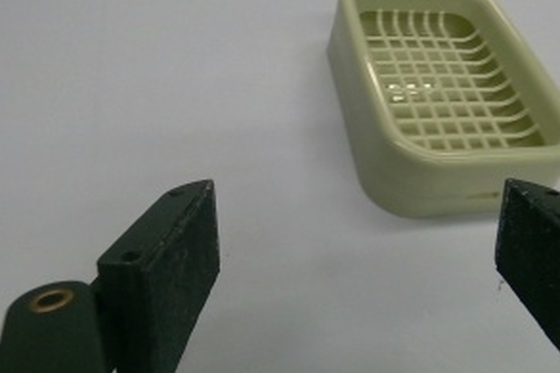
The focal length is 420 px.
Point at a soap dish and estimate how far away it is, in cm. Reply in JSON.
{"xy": [452, 90], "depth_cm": 19.2}
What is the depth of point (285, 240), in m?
0.156
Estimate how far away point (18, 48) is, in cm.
20.1
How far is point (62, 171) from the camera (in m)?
0.162
